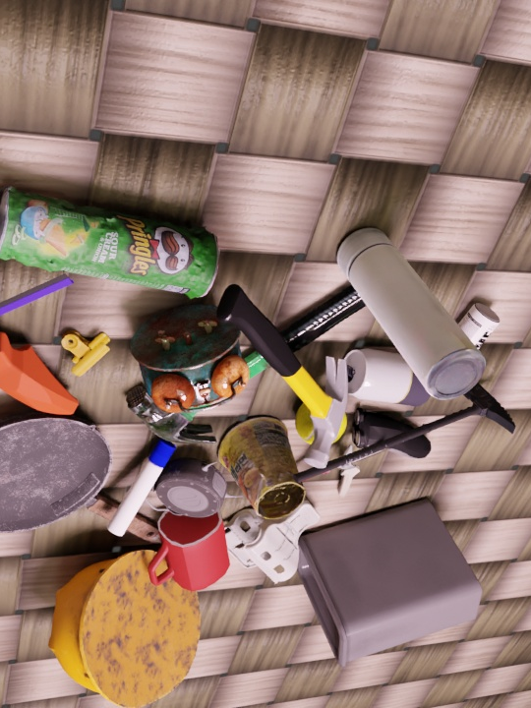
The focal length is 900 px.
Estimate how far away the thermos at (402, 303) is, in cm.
96.6
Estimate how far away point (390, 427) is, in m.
1.228
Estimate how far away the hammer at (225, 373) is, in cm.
109.3
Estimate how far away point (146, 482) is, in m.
1.135
